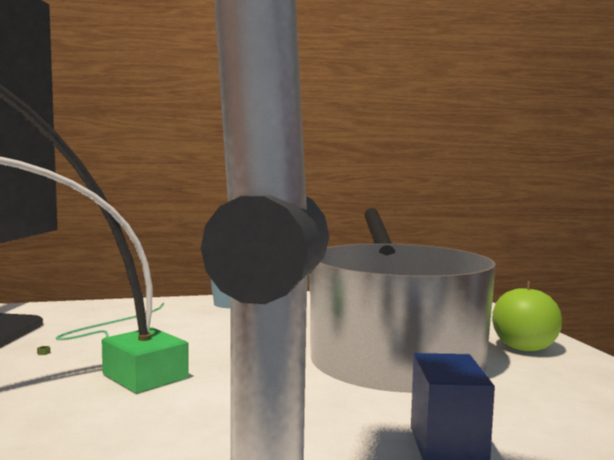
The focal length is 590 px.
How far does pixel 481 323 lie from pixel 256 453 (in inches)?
13.31

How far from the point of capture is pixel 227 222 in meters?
0.297

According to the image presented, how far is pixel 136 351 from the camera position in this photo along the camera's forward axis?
551mm

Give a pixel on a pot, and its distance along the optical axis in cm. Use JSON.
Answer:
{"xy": [396, 310], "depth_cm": 55.4}

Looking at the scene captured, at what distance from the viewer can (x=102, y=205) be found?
565mm

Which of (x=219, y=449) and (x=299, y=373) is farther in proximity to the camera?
(x=219, y=449)

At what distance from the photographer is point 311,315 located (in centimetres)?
63.5

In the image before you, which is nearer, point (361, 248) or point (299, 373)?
point (299, 373)

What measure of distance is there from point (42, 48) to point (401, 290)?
2.196 ft

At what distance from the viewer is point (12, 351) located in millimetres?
660

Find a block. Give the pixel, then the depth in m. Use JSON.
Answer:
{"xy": [451, 407], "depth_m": 0.422}

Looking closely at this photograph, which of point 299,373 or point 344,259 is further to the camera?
point 344,259

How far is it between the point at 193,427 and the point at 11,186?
0.505 m

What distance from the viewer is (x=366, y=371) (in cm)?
57.3

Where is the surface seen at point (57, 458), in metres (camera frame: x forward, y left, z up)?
(0.434, 0.184, -0.169)

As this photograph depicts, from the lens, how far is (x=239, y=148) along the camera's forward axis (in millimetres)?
301

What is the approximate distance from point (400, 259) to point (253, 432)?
45.6 cm

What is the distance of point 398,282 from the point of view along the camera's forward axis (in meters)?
0.550

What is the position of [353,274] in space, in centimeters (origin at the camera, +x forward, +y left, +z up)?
(56.7, -4.5, -4.3)
